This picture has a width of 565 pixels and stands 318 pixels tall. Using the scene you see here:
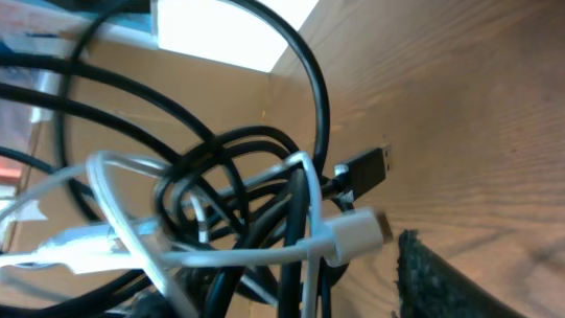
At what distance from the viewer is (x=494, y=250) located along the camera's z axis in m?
0.278

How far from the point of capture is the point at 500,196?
279mm

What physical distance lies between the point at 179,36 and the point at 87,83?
281mm

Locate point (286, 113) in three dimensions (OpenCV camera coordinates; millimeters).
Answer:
(12, -118, 878)

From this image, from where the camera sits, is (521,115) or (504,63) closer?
(521,115)

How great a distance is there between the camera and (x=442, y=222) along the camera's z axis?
13.26 inches

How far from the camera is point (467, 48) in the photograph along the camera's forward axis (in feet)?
1.096

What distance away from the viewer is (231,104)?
3.501ft

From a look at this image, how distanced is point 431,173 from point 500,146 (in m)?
0.084

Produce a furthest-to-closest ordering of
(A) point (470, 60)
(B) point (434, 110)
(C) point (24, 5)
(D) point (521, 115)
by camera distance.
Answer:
(C) point (24, 5) → (B) point (434, 110) → (A) point (470, 60) → (D) point (521, 115)

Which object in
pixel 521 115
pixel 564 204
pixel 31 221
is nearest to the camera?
pixel 564 204

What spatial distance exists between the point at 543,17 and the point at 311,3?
59.7 centimetres

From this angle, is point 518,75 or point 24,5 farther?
point 24,5

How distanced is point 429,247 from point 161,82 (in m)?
0.889

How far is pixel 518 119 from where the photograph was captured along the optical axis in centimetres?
27.2

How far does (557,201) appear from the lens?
237 mm

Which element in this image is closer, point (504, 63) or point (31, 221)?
point (504, 63)

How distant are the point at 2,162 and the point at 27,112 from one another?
0.137 m

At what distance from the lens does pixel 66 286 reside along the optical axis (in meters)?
0.838

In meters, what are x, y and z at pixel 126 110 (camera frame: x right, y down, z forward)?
(-0.434, -0.137, 0.961)

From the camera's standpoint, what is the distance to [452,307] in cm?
6.3

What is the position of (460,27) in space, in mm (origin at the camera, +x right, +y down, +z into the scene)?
(188, -139, 347)

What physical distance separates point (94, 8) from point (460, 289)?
113.1 cm
